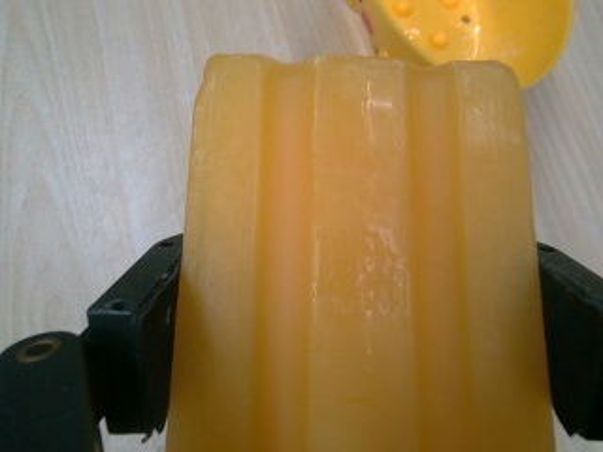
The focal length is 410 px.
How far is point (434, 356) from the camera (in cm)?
7.4
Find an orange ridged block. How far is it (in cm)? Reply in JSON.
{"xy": [360, 341], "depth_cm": 7.3}
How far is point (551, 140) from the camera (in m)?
0.19
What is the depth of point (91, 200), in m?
0.18
